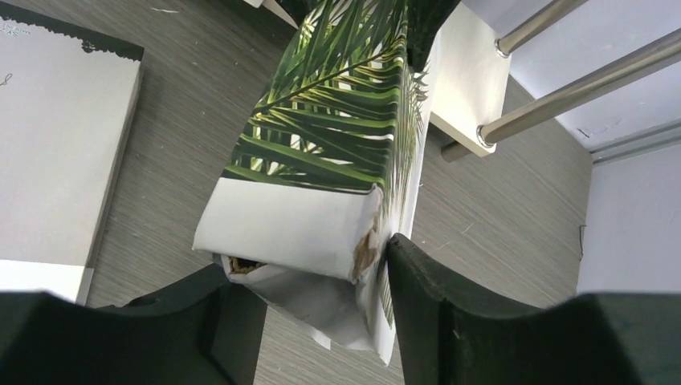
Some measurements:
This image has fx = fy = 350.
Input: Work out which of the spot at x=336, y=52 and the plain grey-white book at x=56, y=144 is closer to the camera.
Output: the spot at x=336, y=52
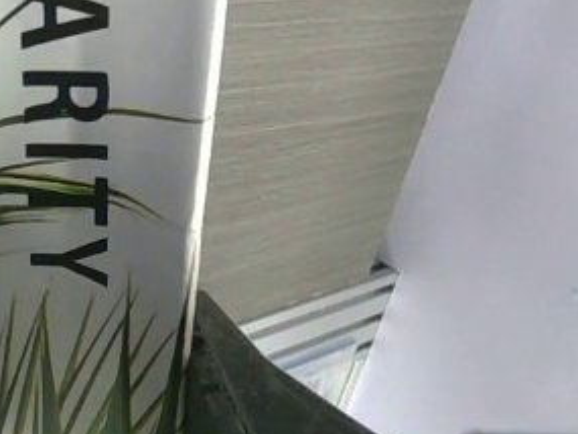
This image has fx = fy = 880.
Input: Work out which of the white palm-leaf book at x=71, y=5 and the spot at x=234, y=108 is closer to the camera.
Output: the white palm-leaf book at x=71, y=5
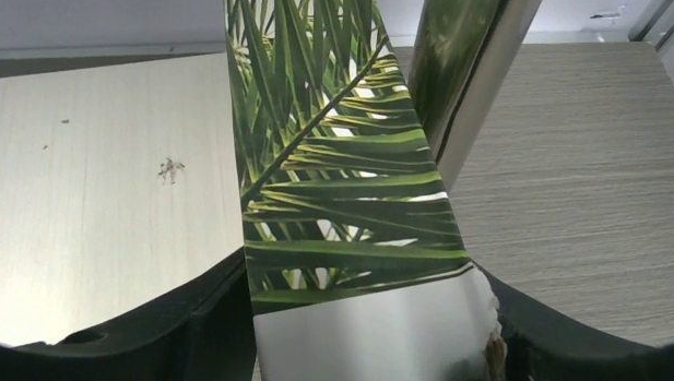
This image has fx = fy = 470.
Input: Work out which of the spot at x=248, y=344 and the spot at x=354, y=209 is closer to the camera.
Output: the spot at x=354, y=209
